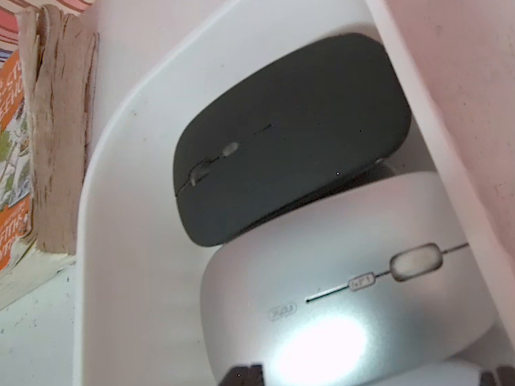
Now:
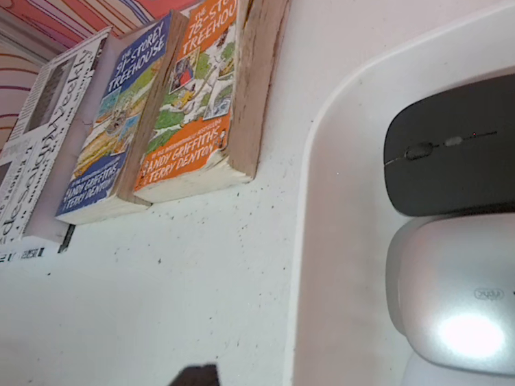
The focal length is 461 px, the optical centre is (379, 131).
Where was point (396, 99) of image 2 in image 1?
[180, 120]
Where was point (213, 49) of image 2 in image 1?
[13, 122]
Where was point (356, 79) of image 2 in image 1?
[128, 111]
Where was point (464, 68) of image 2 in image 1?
[244, 66]
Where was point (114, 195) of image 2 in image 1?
out of view
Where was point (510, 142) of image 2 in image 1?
[289, 131]
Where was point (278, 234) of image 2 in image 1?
hidden
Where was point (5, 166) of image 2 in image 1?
out of view
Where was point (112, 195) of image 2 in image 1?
out of view
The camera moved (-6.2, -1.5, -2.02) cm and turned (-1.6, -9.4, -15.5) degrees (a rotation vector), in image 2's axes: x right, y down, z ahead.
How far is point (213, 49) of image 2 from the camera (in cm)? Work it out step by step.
In image 1: (13, 122)
Lens distortion: small
Without the rotation = (13, 122) rotated by (1.6, 9.4, 15.5) degrees = (136, 33)
Parallax in x = 136 − 213 = -77 px
Pixels from centre = 136 − 379 = -243 px
Depth = (focal length × move right − pixels from centre × move ahead) ÷ parallax = (461 × (-6.2) − (-243) × (-2.02)) ÷ (-77) = (-2858.2 − 490.86) ÷ (-77) = -3349.06 ÷ (-77) = 43.5 cm
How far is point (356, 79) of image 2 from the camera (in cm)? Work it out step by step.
In image 1: (128, 111)
Lens distortion: small
Without the rotation = (128, 111) rotated by (1.6, 9.4, 15.5) degrees = (232, 48)
Parallax in x = 232 − 356 = -124 px
Pixels from centre = 232 − 379 = -147 px
Depth = (focal length × move right − pixels from centre × move ahead) ÷ parallax = (461 × (-6.2) − (-147) × (-2.02)) ÷ (-124) = (-2858.2 − 296.94) ÷ (-124) = -3155.14 ÷ (-124) = 25.4 cm
